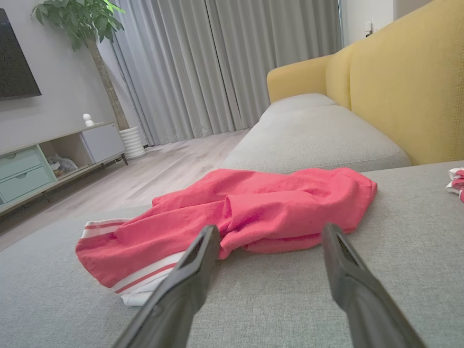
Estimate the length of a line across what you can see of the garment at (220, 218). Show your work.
True size ≈ 33.9 cm
Edge pixels: (76, 253), (374, 182)
Apparent size = √((374 − 76)² + (253 − 182)²) = 306 px
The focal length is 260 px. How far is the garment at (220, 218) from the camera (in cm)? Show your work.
Distance = focal length × true size ÷ apparent size = 260 × 33.9 ÷ 306 = 28.8 cm
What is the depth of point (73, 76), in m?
2.777
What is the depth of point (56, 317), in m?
0.272
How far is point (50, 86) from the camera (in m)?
2.505
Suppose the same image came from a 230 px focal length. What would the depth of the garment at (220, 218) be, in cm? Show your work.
Distance = focal length × true size ÷ apparent size = 230 × 33.9 ÷ 306 = 25.5 cm
